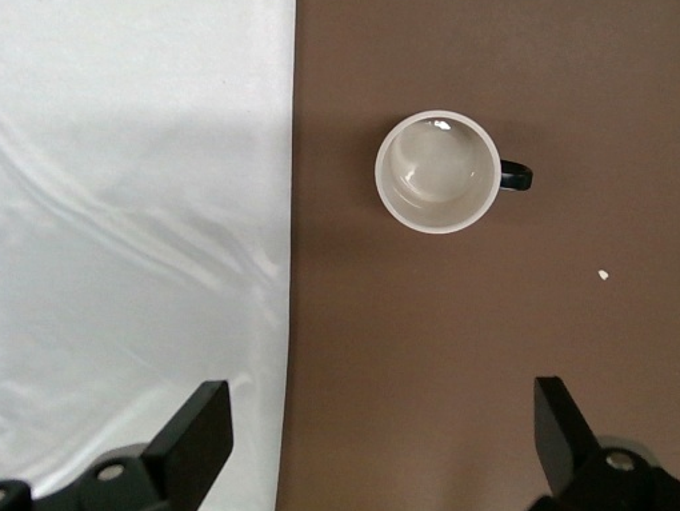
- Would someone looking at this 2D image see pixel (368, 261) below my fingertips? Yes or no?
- no
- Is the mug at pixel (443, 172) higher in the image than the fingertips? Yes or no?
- yes
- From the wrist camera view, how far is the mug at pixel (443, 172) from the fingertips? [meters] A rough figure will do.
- 0.32 meters
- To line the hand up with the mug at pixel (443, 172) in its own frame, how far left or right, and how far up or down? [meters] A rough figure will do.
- right: 0.04 meters, up: 0.05 meters
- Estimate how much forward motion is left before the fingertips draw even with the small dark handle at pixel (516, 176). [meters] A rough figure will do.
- 0.25 meters
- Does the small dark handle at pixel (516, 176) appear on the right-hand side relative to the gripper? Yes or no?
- yes
